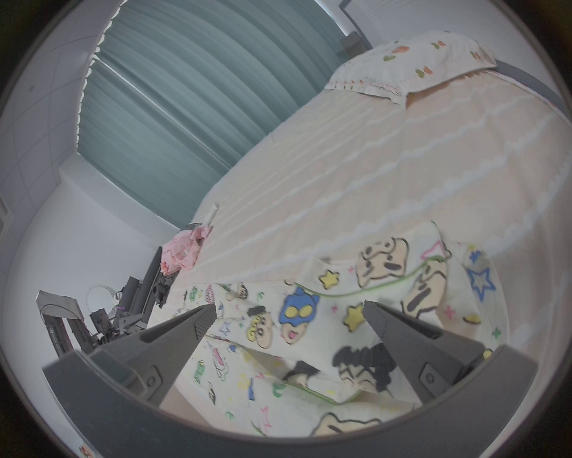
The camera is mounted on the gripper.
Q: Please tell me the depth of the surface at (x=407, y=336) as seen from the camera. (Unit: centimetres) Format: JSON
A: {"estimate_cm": 4.7}
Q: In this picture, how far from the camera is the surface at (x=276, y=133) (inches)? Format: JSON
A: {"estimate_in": 34.2}
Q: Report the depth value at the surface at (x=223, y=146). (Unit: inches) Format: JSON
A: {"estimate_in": 55.5}
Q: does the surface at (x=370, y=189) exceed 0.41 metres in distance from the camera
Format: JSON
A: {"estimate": false}
